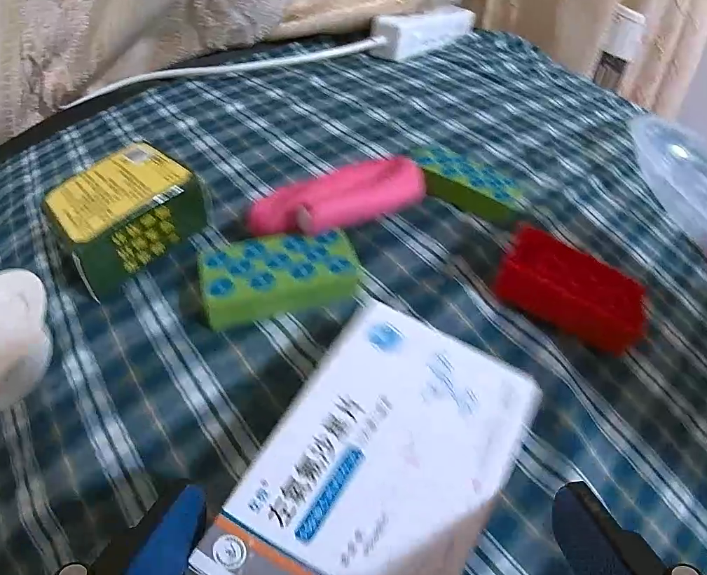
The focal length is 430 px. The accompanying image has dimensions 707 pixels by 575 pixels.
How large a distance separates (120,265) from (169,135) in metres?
0.14

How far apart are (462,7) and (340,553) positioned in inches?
27.35

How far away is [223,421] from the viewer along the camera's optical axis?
13.5cm

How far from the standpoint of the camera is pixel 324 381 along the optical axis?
12.4 centimetres

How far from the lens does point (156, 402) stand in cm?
13.8

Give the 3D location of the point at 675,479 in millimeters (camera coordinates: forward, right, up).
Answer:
(124, 129, -71)

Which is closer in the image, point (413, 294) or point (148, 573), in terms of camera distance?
point (148, 573)

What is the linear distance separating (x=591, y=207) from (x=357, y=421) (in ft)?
0.70

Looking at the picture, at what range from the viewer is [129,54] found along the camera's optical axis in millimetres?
321

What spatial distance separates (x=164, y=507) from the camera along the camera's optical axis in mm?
84

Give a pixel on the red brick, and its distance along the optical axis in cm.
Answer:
(572, 287), 16.0 cm

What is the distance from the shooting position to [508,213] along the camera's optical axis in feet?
0.71

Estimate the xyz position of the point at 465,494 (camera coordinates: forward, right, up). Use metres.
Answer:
(0.102, 0.030, -0.054)

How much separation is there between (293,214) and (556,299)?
0.368ft

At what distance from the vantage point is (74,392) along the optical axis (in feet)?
0.45

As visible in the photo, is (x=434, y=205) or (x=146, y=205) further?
(x=434, y=205)

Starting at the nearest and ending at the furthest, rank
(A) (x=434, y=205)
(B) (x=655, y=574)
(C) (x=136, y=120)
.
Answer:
(B) (x=655, y=574), (A) (x=434, y=205), (C) (x=136, y=120)

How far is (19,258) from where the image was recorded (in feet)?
0.61
